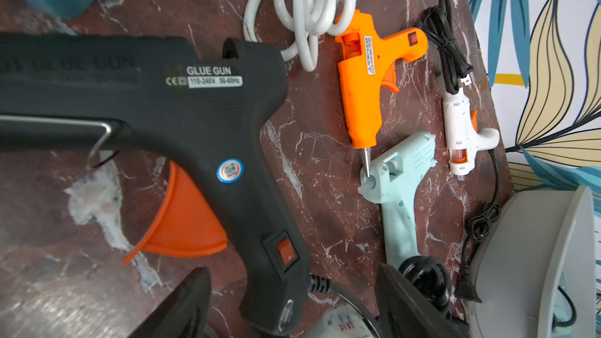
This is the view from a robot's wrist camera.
### Would the small mint glue gun at (399, 169) be on the right or left hand side of a person facing the camera head-on?
left

### Turn this photo 90° to the right: does the black glue gun at (63, 92) end up below or above the small mint glue gun at (399, 169)?
above

